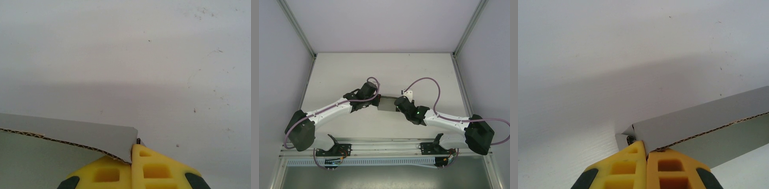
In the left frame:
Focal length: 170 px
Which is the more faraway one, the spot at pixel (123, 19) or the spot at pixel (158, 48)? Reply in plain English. The spot at pixel (123, 19), by depth.
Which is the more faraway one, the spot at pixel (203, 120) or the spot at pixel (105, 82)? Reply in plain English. The spot at pixel (105, 82), by depth.
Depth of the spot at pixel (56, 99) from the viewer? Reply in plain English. It's about 24.8cm away.
